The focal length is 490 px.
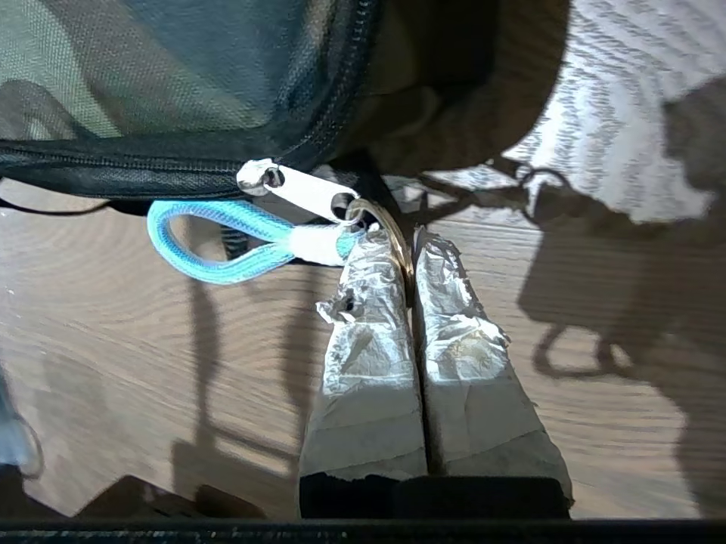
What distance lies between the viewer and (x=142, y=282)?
0.394m

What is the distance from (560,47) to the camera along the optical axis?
0.224 metres

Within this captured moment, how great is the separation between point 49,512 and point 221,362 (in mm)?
429

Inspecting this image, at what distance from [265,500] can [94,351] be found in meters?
0.212

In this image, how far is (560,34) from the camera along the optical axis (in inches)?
8.76

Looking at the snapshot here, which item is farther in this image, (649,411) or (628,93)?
(649,411)

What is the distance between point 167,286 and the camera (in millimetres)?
384

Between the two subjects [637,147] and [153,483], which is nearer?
[637,147]

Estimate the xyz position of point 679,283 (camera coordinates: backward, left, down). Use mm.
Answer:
(-232, -152, 6)

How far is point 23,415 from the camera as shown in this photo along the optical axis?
55.5cm

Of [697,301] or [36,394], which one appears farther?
[36,394]

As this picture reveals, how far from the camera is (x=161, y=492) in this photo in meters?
0.477

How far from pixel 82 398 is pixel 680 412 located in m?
0.511

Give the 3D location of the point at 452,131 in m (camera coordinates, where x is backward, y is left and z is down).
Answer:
(-0.256, -0.047, -0.074)

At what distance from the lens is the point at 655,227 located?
0.229 meters

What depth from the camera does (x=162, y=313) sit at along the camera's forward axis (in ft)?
1.294

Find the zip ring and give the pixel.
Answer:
(398, 234)

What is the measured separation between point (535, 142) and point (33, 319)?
495 mm
